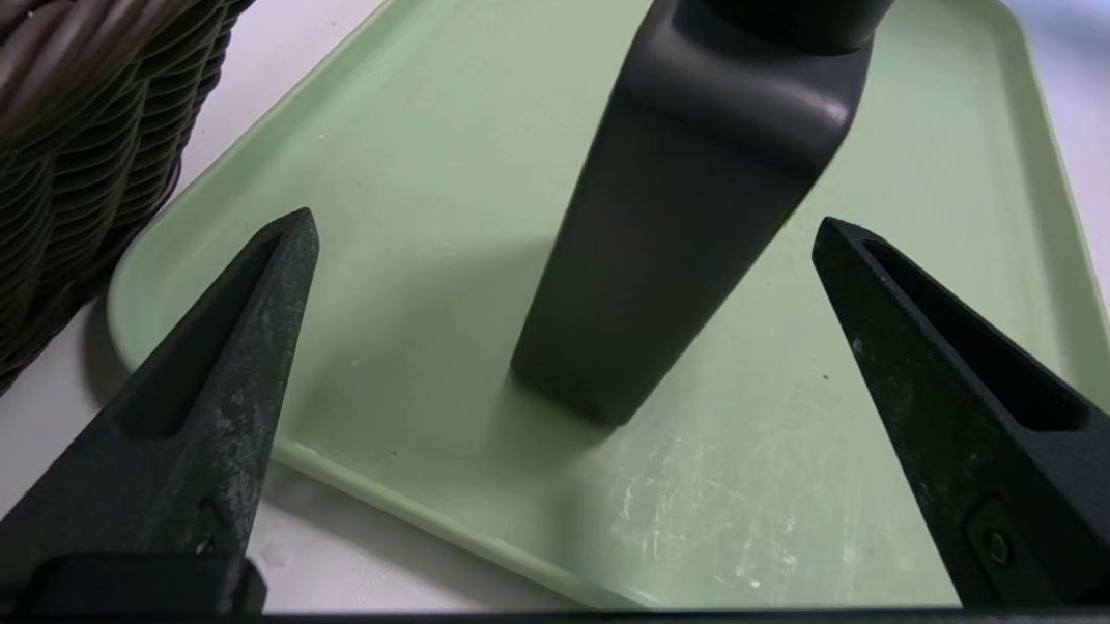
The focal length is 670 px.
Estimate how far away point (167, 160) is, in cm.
15.1
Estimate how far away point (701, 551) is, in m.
0.154
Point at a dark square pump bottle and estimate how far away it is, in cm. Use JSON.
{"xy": [736, 96], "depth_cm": 9.5}
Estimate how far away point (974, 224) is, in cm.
25.2
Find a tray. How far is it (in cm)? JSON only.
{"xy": [736, 503], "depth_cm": 16.3}
